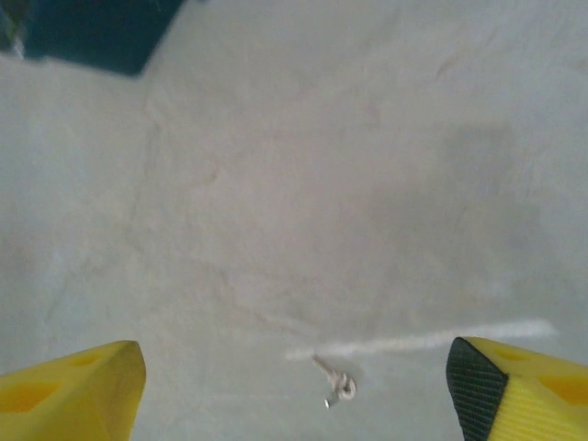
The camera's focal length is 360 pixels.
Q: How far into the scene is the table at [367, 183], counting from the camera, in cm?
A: 18.2 centimeters
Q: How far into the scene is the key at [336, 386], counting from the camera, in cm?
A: 21.0 centimeters
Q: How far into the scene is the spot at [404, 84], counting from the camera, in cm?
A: 16.7 centimeters
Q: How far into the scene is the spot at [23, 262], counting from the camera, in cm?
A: 33.8 centimeters
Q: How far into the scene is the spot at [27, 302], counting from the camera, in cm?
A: 34.7 centimeters
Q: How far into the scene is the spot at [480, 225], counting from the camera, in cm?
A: 16.3 centimeters
